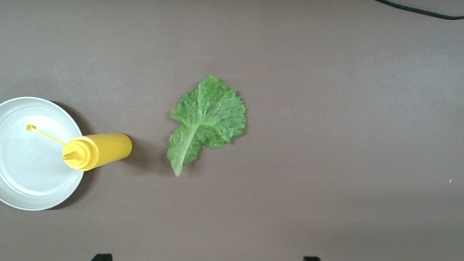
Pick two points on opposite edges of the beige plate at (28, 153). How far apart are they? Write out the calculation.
Real size ~ 19.7 cm
Edges: (28, 97), (28, 210)
Size in pixels = 210 - 97 = 113 px
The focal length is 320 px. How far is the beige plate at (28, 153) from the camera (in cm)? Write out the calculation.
Distance = focal length * real size / size in pixels = 320 * 19.7 / 113 = 55.8 cm
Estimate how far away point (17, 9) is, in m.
0.57
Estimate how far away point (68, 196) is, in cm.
55.7
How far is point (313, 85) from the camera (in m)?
0.55
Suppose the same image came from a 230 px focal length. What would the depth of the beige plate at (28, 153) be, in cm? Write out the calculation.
Distance = focal length * real size / size in pixels = 230 * 19.7 / 113 = 40.1 cm
